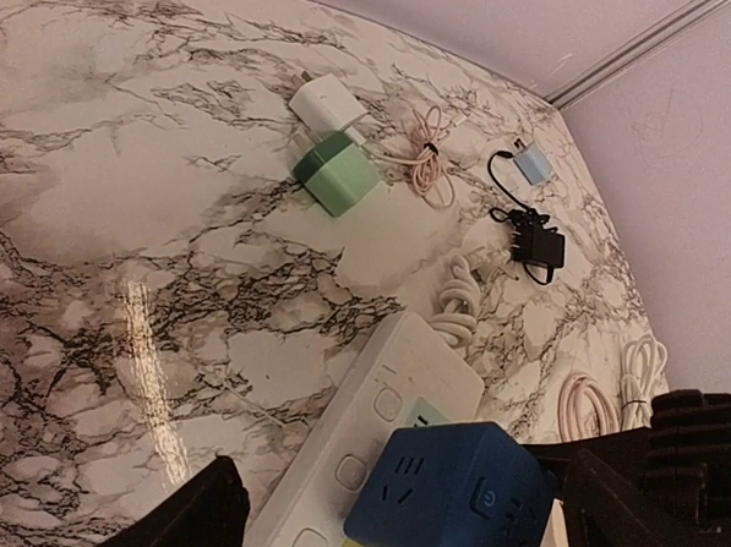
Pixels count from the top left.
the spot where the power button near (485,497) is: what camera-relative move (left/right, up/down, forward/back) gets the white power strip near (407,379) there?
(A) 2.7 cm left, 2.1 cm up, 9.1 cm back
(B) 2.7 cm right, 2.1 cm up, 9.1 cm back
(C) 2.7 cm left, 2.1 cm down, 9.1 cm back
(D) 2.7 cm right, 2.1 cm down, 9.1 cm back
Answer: D
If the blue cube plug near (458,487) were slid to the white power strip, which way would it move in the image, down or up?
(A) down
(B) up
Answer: B
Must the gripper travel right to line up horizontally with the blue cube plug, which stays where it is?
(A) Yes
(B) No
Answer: A
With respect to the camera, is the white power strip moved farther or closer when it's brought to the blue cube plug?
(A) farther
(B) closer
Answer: B
